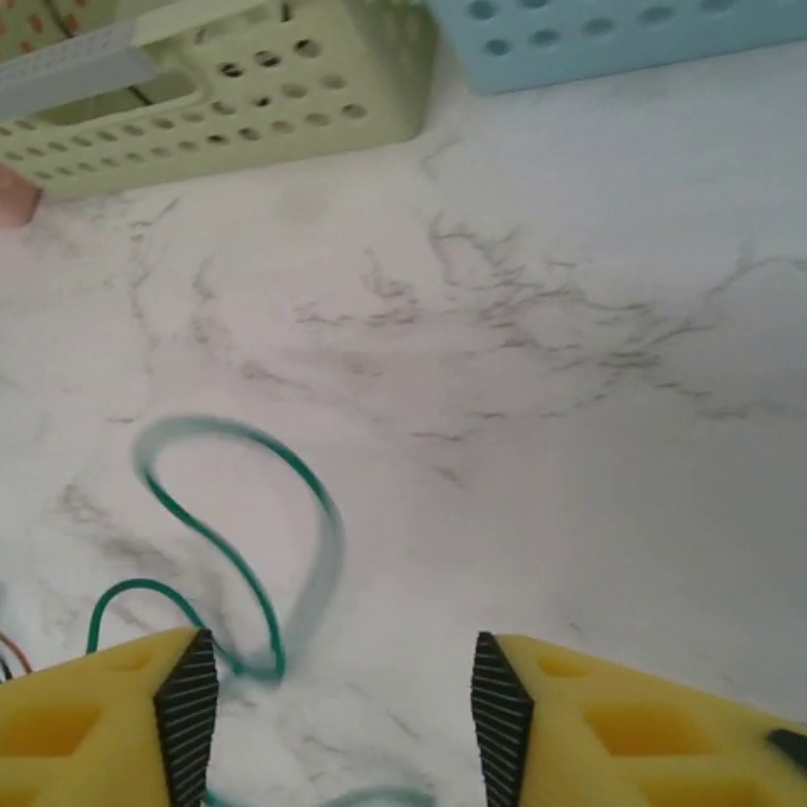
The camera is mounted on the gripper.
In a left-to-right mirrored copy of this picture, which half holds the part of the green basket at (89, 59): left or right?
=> right
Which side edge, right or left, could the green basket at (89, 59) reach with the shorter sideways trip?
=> left
